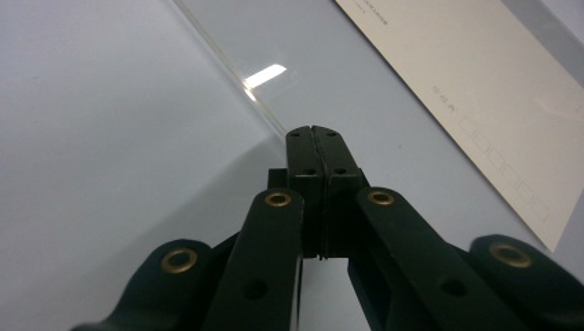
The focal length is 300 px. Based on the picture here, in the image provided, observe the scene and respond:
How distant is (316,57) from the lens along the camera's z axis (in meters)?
0.134

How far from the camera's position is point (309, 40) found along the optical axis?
0.137 m

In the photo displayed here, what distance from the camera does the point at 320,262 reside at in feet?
0.308

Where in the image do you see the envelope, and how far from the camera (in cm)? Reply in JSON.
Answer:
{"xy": [470, 76], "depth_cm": 17.2}

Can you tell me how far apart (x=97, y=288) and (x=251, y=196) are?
0.049 metres

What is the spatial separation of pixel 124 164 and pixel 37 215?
0.024m

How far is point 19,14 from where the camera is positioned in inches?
3.74

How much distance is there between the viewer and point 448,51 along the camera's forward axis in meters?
0.173

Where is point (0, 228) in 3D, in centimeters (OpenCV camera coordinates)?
(-7.3, 1.6, 7.4)

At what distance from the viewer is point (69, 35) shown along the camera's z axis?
9.8 cm

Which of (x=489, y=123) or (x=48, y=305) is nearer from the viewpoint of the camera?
(x=48, y=305)

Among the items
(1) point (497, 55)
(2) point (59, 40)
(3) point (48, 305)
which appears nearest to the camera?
(3) point (48, 305)

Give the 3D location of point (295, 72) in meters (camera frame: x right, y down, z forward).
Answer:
(0.001, -0.040, 0.127)

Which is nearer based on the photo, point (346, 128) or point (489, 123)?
point (346, 128)

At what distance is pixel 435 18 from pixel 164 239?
0.630ft

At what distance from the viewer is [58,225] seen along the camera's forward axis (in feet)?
0.257

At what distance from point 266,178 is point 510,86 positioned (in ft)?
0.564

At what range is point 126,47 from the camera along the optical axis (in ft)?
0.339
